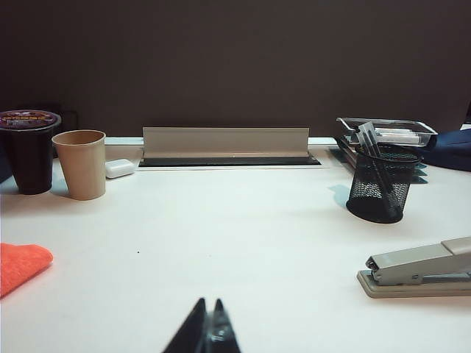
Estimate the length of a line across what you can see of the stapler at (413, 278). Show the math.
Real size ≈ 5.0 cm
Edge pixels: (413, 247), (414, 296)
Size in pixels = √((414 - 413)² + (296 - 247)²) = 49 px
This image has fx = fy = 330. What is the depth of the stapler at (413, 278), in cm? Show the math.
Distance = focal length × real size / size in pixels = 330 × 5.0 / 49 = 33.7 cm
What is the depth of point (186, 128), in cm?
72.1
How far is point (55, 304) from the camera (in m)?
0.325
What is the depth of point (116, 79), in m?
0.700
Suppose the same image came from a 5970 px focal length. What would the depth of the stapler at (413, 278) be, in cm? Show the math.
Distance = focal length × real size / size in pixels = 5970 × 5.0 / 49 = 609.2 cm
